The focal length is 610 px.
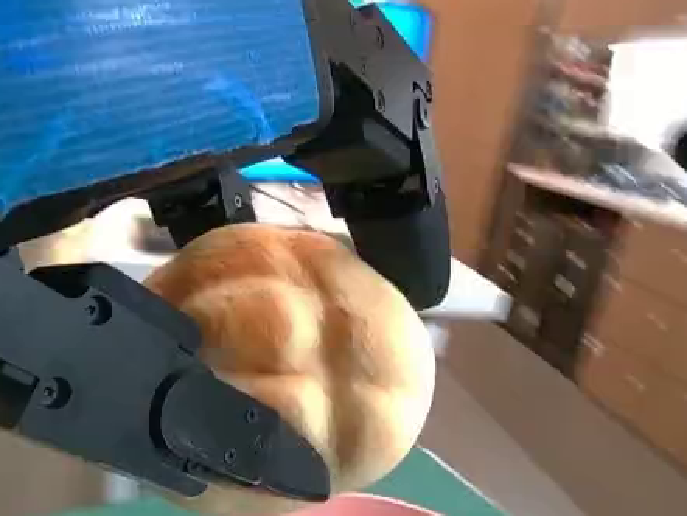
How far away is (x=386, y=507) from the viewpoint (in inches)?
14.92

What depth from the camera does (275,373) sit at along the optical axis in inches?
5.30

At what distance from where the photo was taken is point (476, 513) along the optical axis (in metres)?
0.54

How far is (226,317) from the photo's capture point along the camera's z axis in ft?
0.44

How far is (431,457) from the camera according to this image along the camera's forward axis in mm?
625

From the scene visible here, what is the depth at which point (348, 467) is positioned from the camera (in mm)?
144

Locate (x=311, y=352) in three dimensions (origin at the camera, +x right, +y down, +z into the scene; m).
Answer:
(-0.007, 0.022, 0.139)

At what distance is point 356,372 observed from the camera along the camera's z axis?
0.14m

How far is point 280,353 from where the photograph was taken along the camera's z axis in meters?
0.14

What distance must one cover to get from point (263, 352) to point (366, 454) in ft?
0.12

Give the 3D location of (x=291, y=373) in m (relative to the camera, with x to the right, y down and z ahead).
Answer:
(-0.012, 0.026, 0.136)

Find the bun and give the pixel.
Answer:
(306,359)
